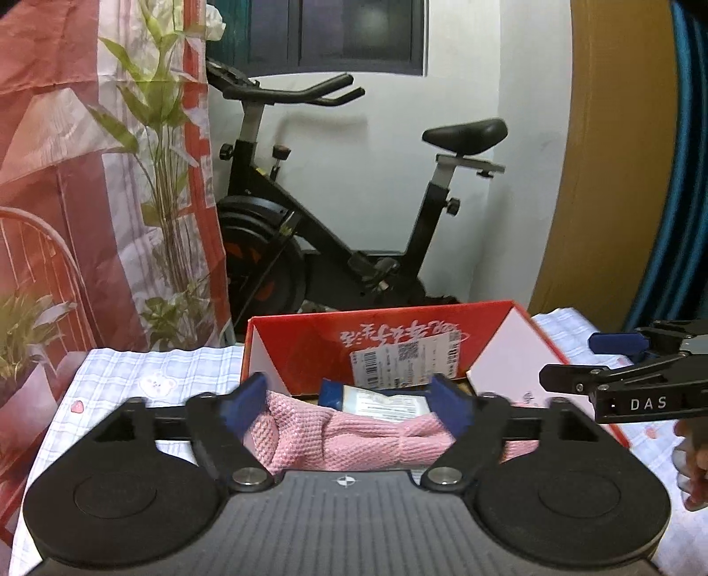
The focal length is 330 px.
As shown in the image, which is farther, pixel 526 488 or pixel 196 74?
pixel 196 74

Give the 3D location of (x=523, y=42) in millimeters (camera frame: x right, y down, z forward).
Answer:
(544, -787, 666)

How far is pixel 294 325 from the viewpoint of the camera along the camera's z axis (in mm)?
327

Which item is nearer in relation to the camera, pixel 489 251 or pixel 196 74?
pixel 196 74

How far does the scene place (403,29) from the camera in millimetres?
936

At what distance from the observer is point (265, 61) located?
107.3cm

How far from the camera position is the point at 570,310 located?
0.58 meters

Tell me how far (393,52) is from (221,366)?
4.023ft

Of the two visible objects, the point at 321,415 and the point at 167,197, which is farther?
the point at 167,197

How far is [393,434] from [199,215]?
2.444 ft

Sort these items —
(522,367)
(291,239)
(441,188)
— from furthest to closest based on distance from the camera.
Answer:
1. (291,239)
2. (441,188)
3. (522,367)

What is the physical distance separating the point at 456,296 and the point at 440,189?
62.3cm

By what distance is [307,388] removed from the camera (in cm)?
37.2

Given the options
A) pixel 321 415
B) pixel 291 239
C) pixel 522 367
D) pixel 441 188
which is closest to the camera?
pixel 321 415

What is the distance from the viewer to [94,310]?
463 mm

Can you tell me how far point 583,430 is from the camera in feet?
0.23

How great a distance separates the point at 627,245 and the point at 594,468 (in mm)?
801

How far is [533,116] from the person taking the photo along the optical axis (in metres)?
0.74

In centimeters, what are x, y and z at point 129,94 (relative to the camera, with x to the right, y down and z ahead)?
(-41.3, -39.0, 43.4)

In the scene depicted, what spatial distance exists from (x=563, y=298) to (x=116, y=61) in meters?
1.06

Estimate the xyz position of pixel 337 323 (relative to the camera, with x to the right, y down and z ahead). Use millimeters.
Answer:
(-9, 24, 334)

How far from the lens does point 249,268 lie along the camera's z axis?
1.05 m

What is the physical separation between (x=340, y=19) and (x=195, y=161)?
0.85m
